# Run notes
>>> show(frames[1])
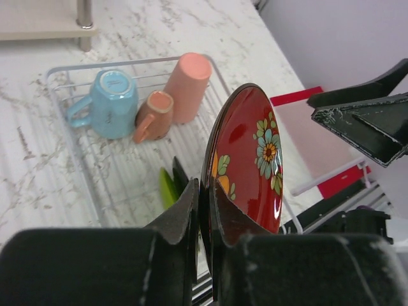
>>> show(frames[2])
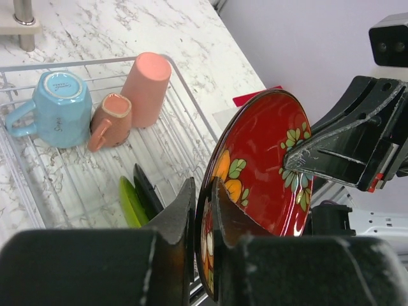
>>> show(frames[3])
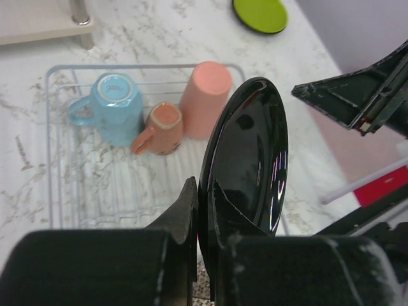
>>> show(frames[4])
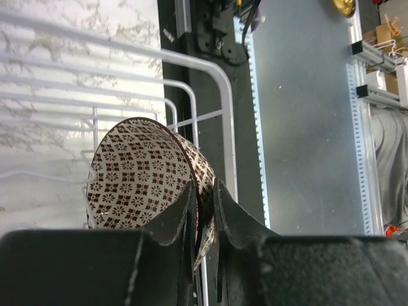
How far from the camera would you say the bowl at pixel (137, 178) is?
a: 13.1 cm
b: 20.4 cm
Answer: b: 20.4 cm
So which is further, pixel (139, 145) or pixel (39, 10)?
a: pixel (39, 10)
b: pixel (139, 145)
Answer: a: pixel (39, 10)
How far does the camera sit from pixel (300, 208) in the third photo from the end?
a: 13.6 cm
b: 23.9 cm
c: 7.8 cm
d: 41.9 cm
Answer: b: 23.9 cm
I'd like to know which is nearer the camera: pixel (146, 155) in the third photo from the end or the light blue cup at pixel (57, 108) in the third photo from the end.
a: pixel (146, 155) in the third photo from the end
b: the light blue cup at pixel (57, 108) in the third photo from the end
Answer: b: the light blue cup at pixel (57, 108) in the third photo from the end
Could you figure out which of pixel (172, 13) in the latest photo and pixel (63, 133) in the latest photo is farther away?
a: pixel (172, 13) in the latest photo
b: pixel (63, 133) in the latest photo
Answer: a: pixel (172, 13) in the latest photo
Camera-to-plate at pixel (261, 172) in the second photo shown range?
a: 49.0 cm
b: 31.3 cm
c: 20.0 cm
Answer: c: 20.0 cm
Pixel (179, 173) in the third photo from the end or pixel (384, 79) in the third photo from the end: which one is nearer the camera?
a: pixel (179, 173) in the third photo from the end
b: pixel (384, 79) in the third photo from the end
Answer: b: pixel (384, 79) in the third photo from the end
